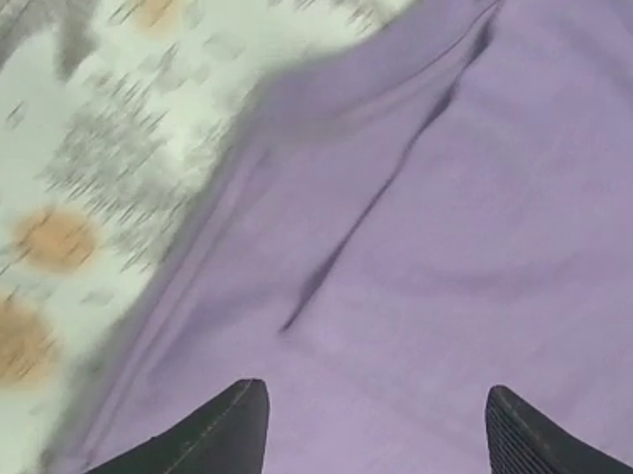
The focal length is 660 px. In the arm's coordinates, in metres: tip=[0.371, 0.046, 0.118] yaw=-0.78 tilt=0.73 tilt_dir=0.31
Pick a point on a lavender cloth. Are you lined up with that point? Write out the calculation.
Lavender cloth: pixel (583, 183)
Spot straight below the gripper: (267, 305)
Gap right in the image ≈ 0.134 m
Gap up in the image ≈ 0.042 m
Image right, in the arm's axes = (cos(yaw), sin(yaw)) = (cos(-0.78), sin(-0.78)) = (0.711, -0.703)
Image up, in the arm's axes = (-sin(yaw), cos(yaw)) = (0.703, 0.711)
Move = gap right × image right + gap up × image up = 0.134 × (0.711, -0.703) + 0.042 × (0.703, 0.711) = (0.125, -0.064) m
New position = tip + move = (0.371, 0.046) + (0.125, -0.064) = (0.496, -0.018) m
Length of the move = √(0.125² + (-0.064)²) = 0.140 m
Lined up (within 0.02 m)? 0.140 ≥ 0.02, so no
